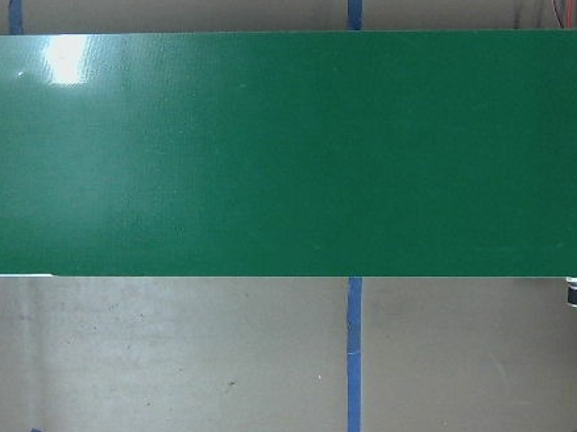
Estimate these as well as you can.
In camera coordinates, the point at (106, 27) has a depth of 0.44 m.
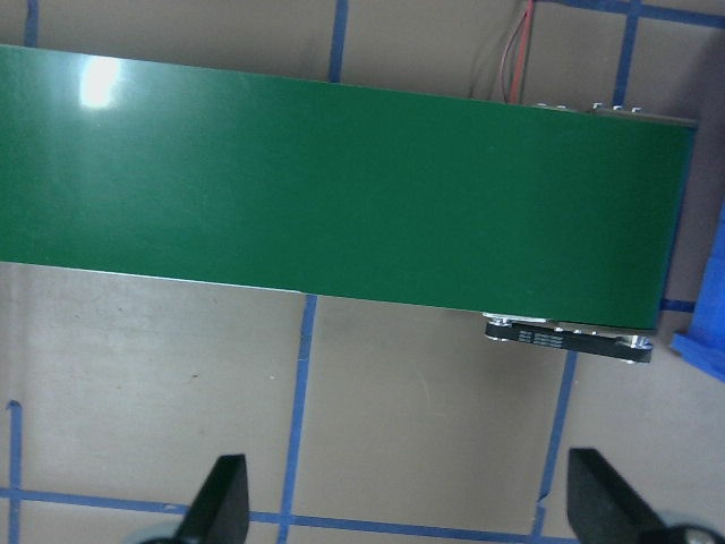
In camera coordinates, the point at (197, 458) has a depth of 0.47 m.
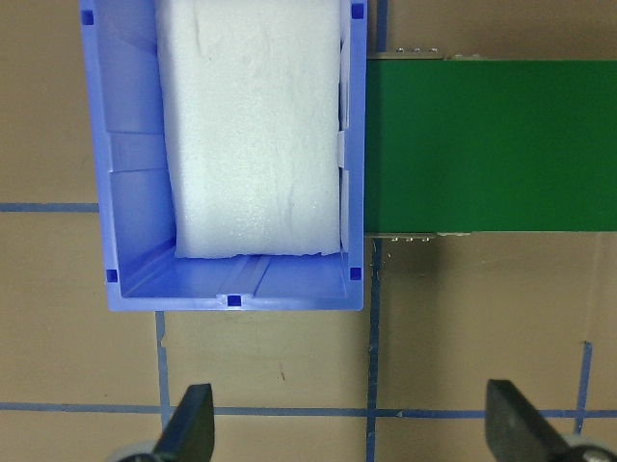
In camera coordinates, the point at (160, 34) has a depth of 0.40 m.
